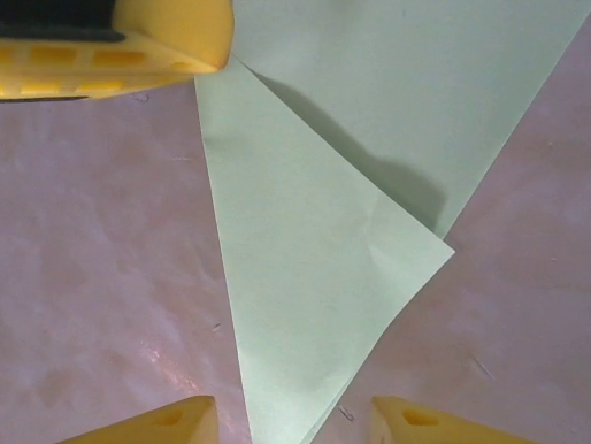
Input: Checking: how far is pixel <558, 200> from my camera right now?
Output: 13.4 centimetres
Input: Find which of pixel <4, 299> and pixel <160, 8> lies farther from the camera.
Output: pixel <4, 299>
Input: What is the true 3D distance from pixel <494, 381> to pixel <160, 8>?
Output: 12.7 centimetres
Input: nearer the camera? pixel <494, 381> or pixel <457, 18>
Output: pixel <494, 381>
